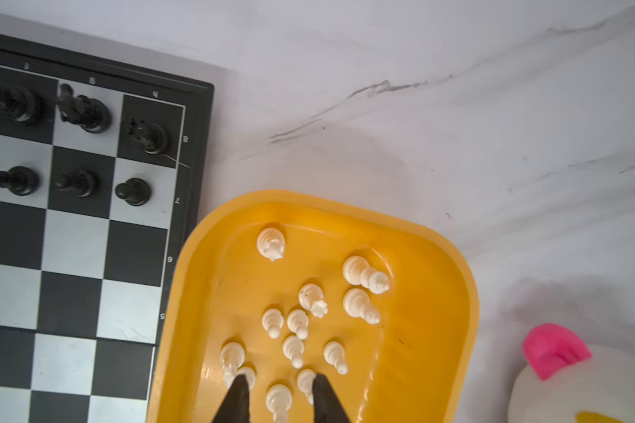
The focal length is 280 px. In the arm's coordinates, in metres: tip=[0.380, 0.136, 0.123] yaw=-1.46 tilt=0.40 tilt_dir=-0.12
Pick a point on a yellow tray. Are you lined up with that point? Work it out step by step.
Yellow tray: pixel (445, 341)
Going straight down, the gripper lands at: (261, 294)
Error right in the picture ≈ 0.107 m
Error up in the picture ≈ -0.016 m
Picture right, in the arm's axes = (cos(yaw), sin(yaw)) = (cos(-1.46), sin(-1.46)) = (0.111, -0.994)
Picture up, in the arm's axes = (-sin(yaw), cos(yaw)) = (0.994, 0.111)
Move = error right · picture right + error up · picture up = 0.107 · (0.111, -0.994) + (-0.016) · (0.994, 0.111) = (-0.004, -0.108) m
New position = tip + move = (0.380, 0.136) + (-0.004, -0.108) = (0.376, 0.028) m
Length of the move = √((-0.004)² + (-0.108)²) = 0.108 m
Lined up (within 0.02 m)? 0.108 ≥ 0.02, so no
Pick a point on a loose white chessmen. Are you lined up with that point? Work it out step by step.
Loose white chessmen: pixel (295, 349)
Going straight down, the gripper lands at: (261, 294)
Error right in the picture ≈ 0.024 m
Error up in the picture ≈ -0.036 m
Picture right, in the arm's axes = (cos(yaw), sin(yaw)) = (cos(-1.46), sin(-1.46)) = (0.111, -0.994)
Picture up, in the arm's axes = (-sin(yaw), cos(yaw)) = (0.994, 0.111)
Move = error right · picture right + error up · picture up = 0.024 · (0.111, -0.994) + (-0.036) · (0.994, 0.111) = (-0.033, -0.028) m
New position = tip + move = (0.380, 0.136) + (-0.033, -0.028) = (0.347, 0.108) m
Length of the move = √((-0.033)² + (-0.028)²) = 0.043 m
Lined up (within 0.02 m)? 0.043 ≥ 0.02, so no
